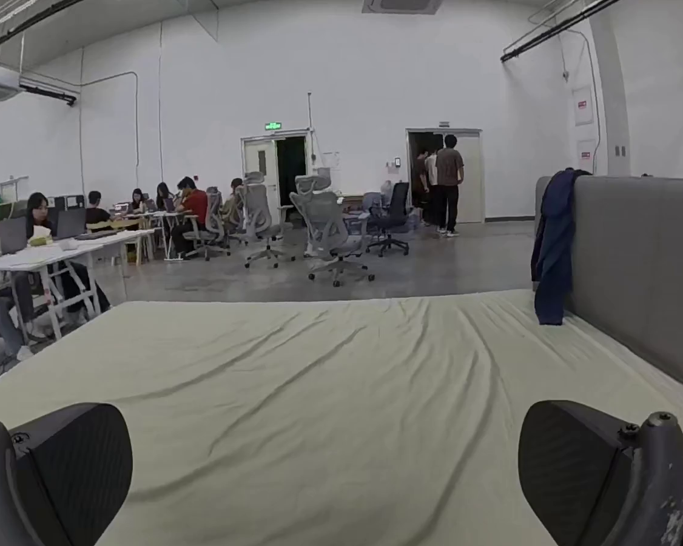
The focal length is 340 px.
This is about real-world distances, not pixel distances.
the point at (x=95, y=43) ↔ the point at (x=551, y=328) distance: 1051 cm
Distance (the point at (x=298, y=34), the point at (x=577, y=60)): 644 cm
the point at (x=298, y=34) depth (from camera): 618 cm
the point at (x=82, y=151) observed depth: 670 cm
